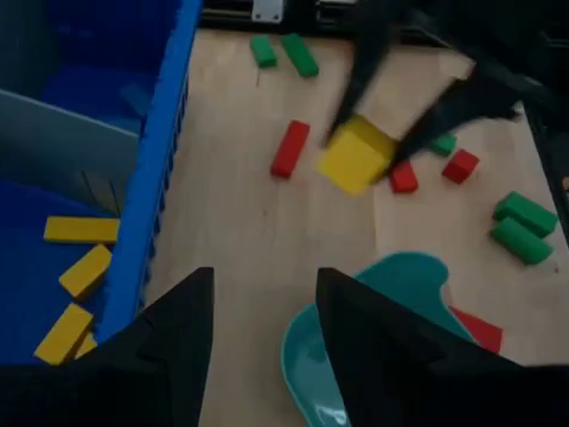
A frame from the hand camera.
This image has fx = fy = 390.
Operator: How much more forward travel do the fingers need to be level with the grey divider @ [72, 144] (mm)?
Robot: 270 mm.
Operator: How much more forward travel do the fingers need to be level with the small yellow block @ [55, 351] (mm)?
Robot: 223 mm.
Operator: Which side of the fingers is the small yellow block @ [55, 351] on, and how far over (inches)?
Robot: 7.6 in left.
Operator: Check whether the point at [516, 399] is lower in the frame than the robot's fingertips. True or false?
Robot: True.
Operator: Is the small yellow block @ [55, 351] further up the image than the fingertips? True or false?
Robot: False.
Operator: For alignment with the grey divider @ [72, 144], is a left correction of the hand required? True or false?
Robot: True.
